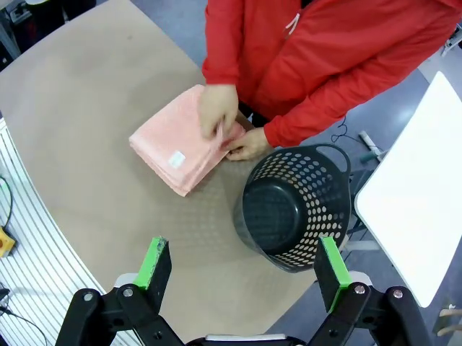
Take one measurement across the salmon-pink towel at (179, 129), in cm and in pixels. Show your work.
Physical span ≈ 20.1 cm
Edges: (160, 109), (213, 166)
Span in pixels = √((213 - 160)² + (166 - 109)²) = 78 px
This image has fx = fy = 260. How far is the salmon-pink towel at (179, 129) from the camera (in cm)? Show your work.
Depth = focal length · physical span / span in pixels = 260 · 20.1 / 78 = 67.0 cm
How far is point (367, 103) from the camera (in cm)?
208.4
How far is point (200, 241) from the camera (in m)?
0.639
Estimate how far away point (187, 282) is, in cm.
60.8
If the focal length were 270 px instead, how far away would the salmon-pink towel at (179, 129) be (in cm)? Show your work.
Depth = focal length · physical span / span in pixels = 270 · 20.1 / 78 = 69.6 cm
